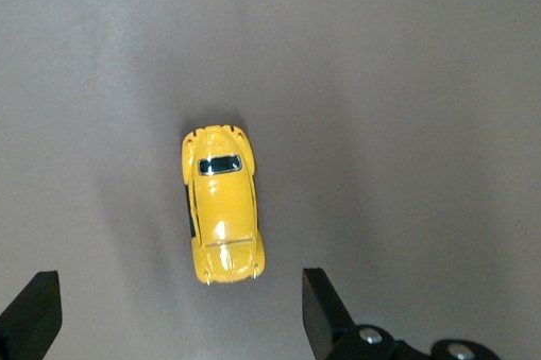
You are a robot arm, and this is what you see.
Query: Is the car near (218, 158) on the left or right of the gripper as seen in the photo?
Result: right
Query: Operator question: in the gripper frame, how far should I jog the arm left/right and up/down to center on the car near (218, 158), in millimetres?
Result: right: 17, up: 27
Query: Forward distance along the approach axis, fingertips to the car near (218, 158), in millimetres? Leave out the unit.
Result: 101
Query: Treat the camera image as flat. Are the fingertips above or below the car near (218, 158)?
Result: below
